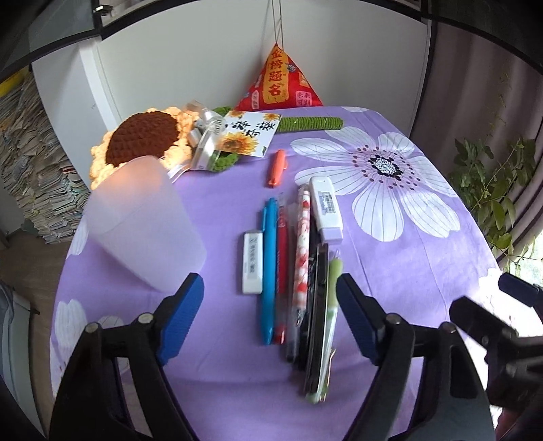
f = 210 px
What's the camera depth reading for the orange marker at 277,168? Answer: approx. 24.5 centimeters
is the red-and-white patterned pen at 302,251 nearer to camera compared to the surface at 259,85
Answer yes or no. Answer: yes
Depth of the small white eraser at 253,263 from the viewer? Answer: approx. 17.2 centimeters
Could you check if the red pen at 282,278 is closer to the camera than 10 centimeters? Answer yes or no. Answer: no
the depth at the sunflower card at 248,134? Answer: approx. 26.9 centimeters
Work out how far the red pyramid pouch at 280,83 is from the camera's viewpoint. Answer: approx. 39.3 centimeters
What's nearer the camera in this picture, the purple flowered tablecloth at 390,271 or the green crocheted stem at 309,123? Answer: the purple flowered tablecloth
